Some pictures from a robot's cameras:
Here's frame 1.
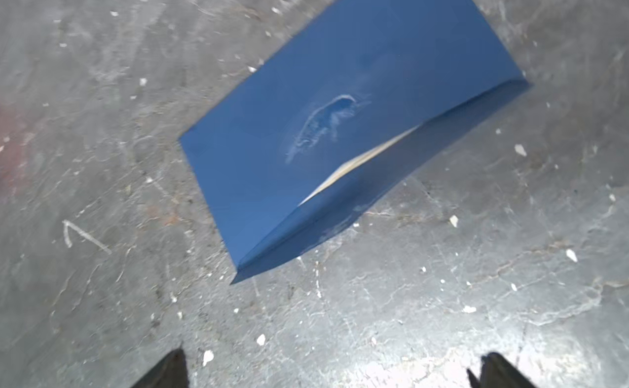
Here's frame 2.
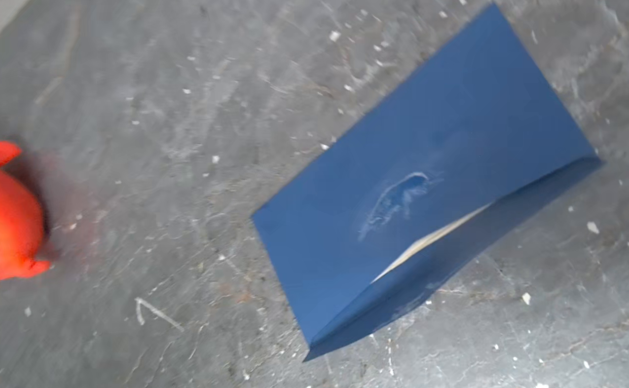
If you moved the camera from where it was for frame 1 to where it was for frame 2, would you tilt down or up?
Up.
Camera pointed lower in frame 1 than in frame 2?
Yes.
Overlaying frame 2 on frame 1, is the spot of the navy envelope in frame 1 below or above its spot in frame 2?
Above.
